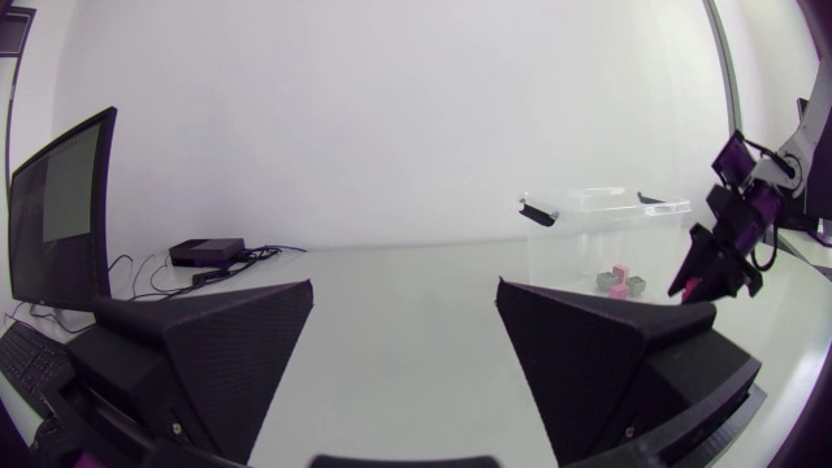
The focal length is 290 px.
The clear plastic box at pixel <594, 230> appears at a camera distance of 12.8 in.
